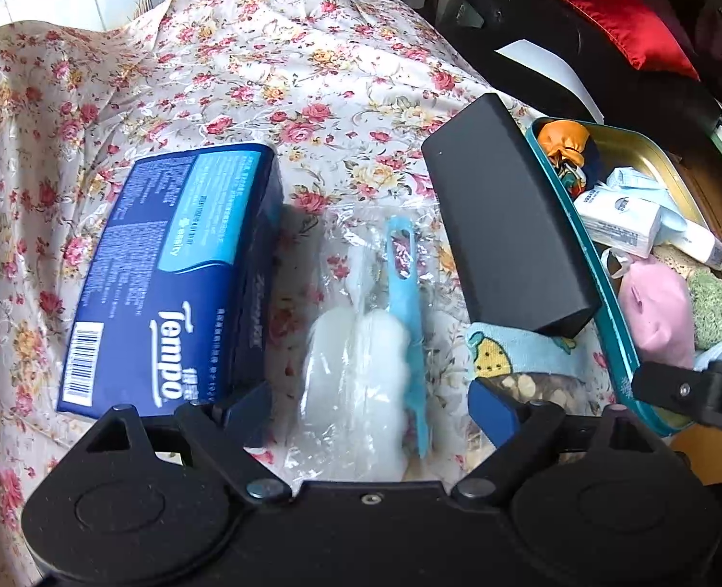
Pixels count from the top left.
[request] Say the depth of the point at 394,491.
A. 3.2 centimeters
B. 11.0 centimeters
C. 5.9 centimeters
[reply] C
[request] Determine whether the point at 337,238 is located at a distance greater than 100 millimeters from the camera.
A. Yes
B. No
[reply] A
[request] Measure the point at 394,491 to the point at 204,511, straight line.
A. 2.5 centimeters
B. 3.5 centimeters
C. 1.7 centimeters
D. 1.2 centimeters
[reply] B
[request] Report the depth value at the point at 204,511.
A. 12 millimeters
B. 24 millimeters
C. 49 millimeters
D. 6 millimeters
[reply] C
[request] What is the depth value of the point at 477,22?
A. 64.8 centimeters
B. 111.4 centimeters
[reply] A
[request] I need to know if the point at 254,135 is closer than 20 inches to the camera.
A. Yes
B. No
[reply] A
